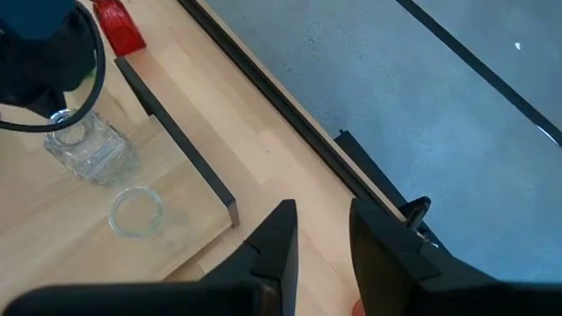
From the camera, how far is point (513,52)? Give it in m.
1.717 m from the camera.

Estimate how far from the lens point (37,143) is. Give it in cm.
Estimated at 49.8 cm.

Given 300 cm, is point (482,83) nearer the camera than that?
Yep.

